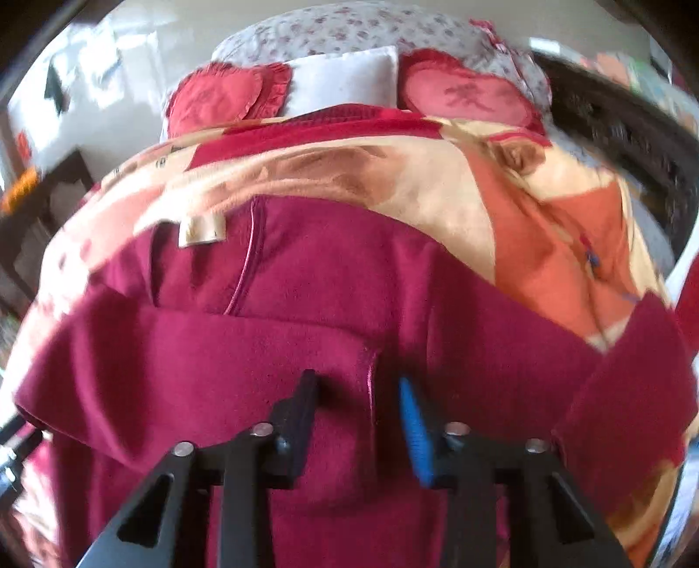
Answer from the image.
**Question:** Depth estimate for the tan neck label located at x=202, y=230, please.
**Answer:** 16.1 cm

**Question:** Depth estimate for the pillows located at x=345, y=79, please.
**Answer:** 47.5 cm

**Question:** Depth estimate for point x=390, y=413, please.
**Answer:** 11.0 cm

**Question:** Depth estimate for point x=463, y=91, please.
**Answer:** 47.6 cm

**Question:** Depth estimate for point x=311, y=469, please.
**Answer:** 9.8 cm

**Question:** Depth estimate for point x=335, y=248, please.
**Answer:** 14.5 cm

